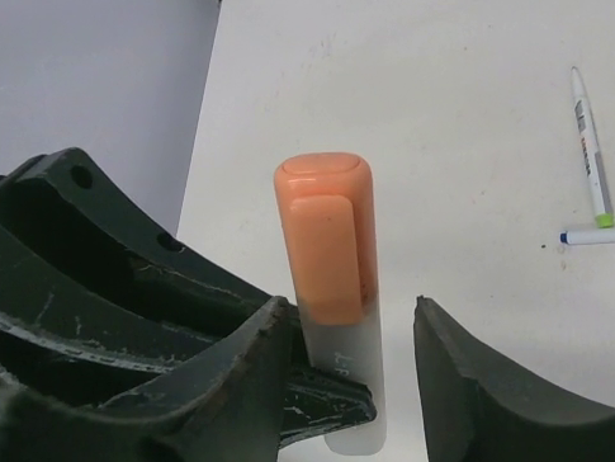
The lateral correction needed for the pen at (602,207) is to the right.
Projected onto the approach axis, the distance from the fingertips to the pen at (602,207) comes to 152 millimeters.
Compared with the fingertips, the orange cap at (323,191) sits off to the side by 6 millimeters to the left.
